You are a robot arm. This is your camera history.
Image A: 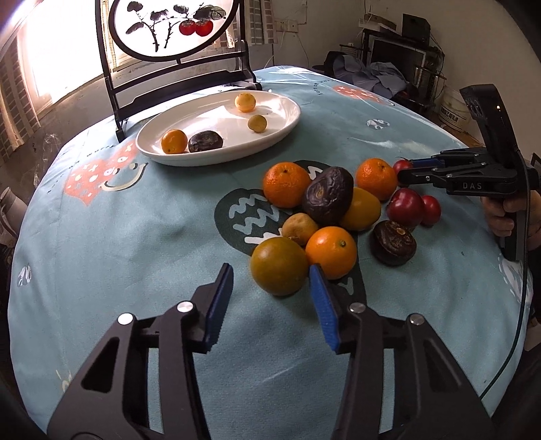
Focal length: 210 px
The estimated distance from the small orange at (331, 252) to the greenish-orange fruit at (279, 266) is 3.4 centimeters.
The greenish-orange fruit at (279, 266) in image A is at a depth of 12.3 centimeters.
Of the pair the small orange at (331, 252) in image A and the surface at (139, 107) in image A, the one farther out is the surface at (139, 107) in image A.
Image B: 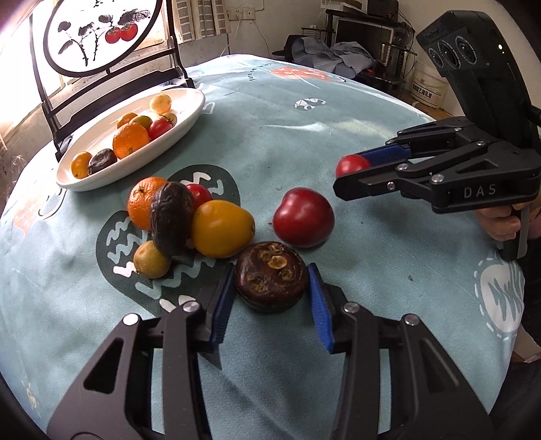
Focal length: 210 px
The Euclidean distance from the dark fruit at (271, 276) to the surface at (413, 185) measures 9.2 centimeters.
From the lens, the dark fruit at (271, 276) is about 10.6 centimeters away.
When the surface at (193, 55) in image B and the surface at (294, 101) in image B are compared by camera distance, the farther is the surface at (193, 55) in image B.
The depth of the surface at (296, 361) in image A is 10.8 centimeters.
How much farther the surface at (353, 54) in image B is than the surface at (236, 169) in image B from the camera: 66.0 centimeters.
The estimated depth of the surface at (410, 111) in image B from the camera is 30.2 centimeters.
